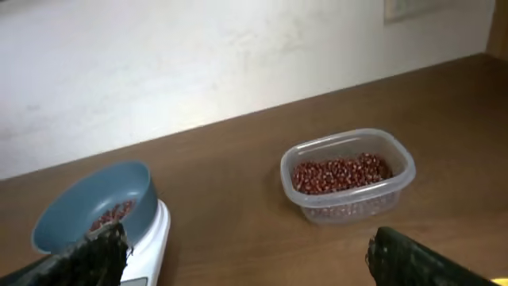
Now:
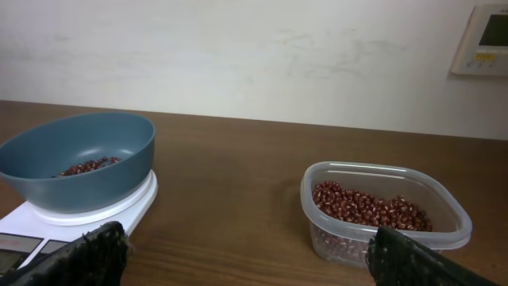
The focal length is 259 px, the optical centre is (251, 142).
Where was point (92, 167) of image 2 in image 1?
[110, 216]
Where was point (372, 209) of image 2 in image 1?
[344, 171]
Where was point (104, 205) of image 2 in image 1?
[133, 245]
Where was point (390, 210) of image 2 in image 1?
[359, 167]
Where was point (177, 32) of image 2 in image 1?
[134, 68]
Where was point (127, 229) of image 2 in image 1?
[158, 256]
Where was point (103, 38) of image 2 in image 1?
[70, 95]
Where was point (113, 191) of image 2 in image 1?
[136, 233]
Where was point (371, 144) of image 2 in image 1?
[338, 105]
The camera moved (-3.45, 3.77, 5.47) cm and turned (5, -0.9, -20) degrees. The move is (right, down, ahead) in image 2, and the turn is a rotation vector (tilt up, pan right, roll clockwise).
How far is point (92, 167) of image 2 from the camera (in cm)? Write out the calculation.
In image 1: (110, 216)
Lens distortion: small
Without the rotation = (110, 216) rotated by (-5, 0.9, 20) degrees = (92, 187)
Parallax in y = 187 − 167 = 20 px
Pixels from centre = 187 − 142 = 45 px
Depth = (focal length × move down − pixels from centre × move ahead) / parallax = (259 × 3.77 − 45 × 5.47) / 20 = (976.43 − 246.15) / 20 = 730.28 / 20 = 36.5 cm
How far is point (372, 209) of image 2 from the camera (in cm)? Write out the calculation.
In image 1: (344, 171)
Lens distortion: small
Without the rotation = (344, 171) rotated by (-5, 0.9, 20) degrees = (330, 226)
Parallax in x = 330 − 372 = -42 px
Pixels from centre = 330 − 251 = 79 px
Depth = (focal length × move right − pixels from centre × move ahead) / parallax = (259 × (-3.45) − 79 × 5.47) / (-42) = (-893.55 − 432.13) / (-42) = -1325.68 / (-42) = 31.6 cm
